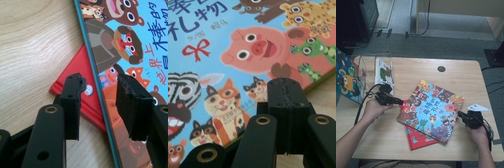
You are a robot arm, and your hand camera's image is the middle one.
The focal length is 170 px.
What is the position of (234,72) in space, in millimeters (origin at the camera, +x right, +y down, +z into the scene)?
(-12, -9, 130)

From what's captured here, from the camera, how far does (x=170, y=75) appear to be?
138 millimetres

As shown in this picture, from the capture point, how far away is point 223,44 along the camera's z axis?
0.478 ft

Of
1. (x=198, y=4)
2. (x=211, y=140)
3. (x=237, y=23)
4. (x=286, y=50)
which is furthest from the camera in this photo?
(x=198, y=4)

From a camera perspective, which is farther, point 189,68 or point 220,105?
point 189,68

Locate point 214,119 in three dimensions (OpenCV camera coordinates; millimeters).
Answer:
(-24, 23, 114)

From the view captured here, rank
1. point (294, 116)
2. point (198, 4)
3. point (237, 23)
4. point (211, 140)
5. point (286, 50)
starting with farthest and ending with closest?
point (198, 4) > point (237, 23) > point (286, 50) > point (211, 140) > point (294, 116)

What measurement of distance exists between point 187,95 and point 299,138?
0.282ft

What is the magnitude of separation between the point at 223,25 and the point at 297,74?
0.267 ft

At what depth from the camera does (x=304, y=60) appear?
12.5 cm

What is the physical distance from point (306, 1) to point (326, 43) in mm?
54

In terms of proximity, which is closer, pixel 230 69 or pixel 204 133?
pixel 204 133

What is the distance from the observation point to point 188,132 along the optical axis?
0.113 meters

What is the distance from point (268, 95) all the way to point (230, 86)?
4.9 centimetres

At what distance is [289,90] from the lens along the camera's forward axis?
82mm

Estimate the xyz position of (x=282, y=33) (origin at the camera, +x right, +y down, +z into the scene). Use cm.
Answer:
(2.5, -4.2, 14.1)

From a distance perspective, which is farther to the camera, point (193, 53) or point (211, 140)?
point (193, 53)

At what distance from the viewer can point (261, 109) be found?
8.4 cm

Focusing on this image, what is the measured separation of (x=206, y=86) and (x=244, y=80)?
2.7 centimetres

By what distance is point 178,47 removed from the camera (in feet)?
0.499

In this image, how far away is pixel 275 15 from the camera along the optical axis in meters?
0.153

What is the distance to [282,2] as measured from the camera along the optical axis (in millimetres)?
160
